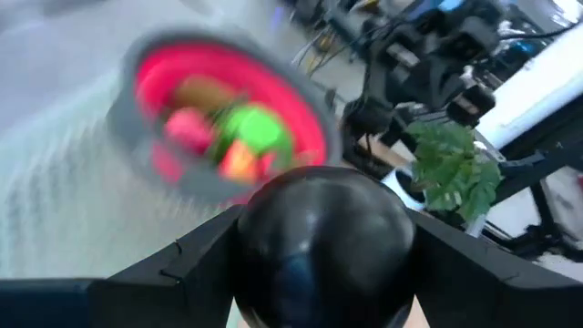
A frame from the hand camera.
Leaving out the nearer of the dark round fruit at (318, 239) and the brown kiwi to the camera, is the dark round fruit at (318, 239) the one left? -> no
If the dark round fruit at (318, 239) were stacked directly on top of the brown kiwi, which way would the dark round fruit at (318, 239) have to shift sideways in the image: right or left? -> left
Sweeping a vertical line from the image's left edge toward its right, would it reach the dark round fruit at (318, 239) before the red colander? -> no
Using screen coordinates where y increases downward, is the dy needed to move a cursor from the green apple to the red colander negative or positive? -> negative
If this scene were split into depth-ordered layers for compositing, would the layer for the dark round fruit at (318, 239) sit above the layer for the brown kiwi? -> yes
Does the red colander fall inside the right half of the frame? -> no
